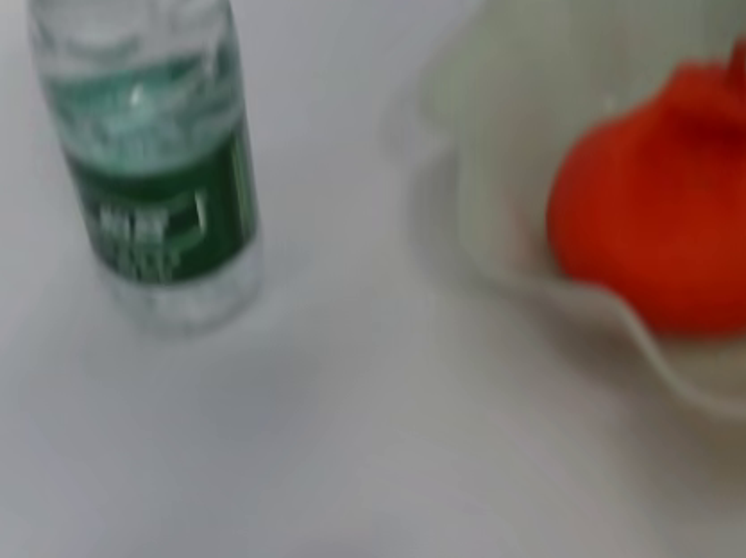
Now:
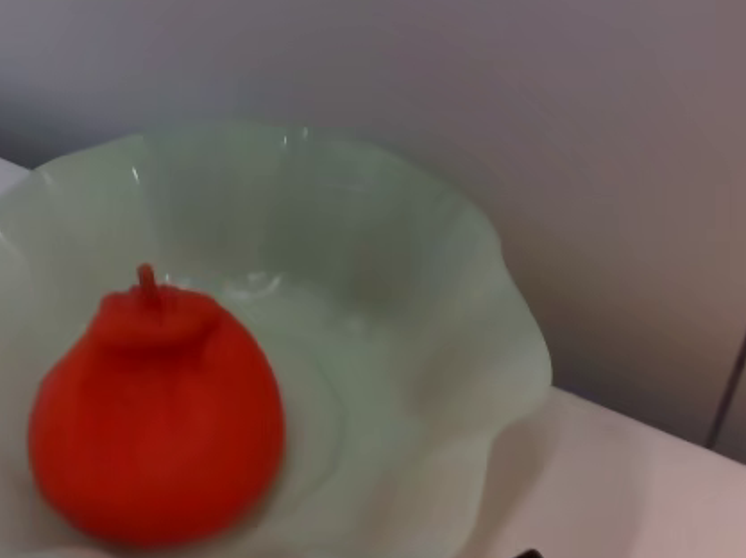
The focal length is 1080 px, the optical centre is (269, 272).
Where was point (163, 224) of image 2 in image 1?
[712, 17]
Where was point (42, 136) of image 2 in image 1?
out of view
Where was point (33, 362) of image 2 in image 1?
[552, 123]
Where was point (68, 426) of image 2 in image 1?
[612, 185]
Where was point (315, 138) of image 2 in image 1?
out of view
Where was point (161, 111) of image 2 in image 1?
out of view
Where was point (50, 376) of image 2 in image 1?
[599, 133]
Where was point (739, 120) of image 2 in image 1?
out of view
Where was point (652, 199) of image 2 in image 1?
out of view
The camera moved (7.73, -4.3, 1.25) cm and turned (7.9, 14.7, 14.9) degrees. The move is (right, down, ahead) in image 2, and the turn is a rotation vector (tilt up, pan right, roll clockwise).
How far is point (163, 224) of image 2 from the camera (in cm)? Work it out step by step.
Match in image 1: (712, 17)
Lens distortion: small
Without the rotation = (712, 17) rotated by (-7.9, -14.7, -14.9) degrees = (355, 118)
Shift in x = 355 - 163 = 192 px
Pixels from centre = 355 - 269 = 86 px
Depth = (focal length * move right - pixels from centre * move ahead) / shift = (1080 * 7.73 - 86 * 1.25) / 192 = (8348.4 - 107.5) / 192 = 8240.9 / 192 = 42.9 cm
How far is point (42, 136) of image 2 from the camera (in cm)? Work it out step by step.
Match in image 1: out of view, so can't triangulate
Depth by eye: about 54.2 cm
